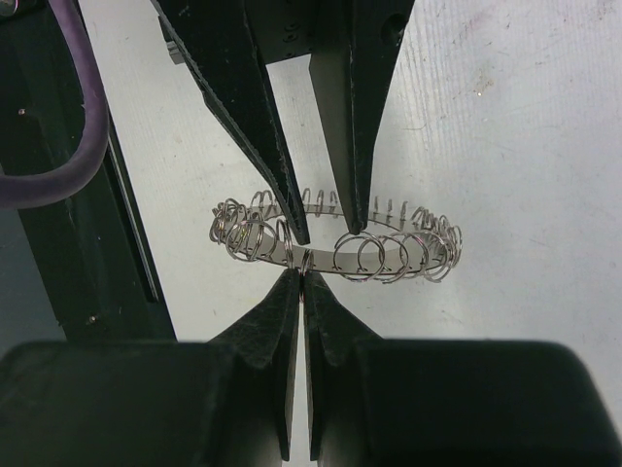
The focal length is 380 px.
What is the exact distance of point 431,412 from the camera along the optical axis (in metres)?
0.030

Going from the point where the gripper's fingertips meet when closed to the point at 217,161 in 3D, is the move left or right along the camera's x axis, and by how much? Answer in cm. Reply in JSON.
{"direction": "left", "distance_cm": 8.7}

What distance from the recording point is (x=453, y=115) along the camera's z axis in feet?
1.050

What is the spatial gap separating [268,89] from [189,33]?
0.028m

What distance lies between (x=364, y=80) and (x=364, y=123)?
14 millimetres

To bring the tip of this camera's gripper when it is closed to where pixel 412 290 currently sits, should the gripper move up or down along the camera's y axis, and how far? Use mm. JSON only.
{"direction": "down", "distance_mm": 36}

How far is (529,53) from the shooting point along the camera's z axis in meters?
0.298

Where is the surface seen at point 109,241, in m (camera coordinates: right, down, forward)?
(-0.223, 0.011, 0.425)

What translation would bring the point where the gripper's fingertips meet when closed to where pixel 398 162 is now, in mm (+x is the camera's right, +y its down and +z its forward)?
(82, -80, 189)

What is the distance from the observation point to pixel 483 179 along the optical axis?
12.82 inches

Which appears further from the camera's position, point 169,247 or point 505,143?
point 169,247

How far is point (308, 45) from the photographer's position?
153 millimetres

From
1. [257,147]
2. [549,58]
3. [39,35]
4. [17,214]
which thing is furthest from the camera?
[17,214]

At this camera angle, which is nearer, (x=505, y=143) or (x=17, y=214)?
(x=505, y=143)

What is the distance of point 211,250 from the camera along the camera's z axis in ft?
1.311

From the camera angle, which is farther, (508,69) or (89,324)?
(89,324)

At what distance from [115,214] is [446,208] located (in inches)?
13.49

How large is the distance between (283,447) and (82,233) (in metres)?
0.427

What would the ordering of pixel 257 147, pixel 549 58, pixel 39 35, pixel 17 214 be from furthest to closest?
pixel 17 214 → pixel 39 35 → pixel 549 58 → pixel 257 147

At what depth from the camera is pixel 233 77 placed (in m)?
0.104

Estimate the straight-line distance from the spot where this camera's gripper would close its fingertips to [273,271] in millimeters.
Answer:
243

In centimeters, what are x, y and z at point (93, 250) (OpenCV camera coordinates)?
(-24.4, 2.1, 43.1)

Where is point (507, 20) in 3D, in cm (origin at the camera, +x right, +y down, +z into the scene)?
(15.6, -16.5, 29.6)

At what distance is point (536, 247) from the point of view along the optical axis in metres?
0.328

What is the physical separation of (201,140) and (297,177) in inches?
4.07

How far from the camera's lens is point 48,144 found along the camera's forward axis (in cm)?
41.2

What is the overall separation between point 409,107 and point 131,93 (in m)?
0.272
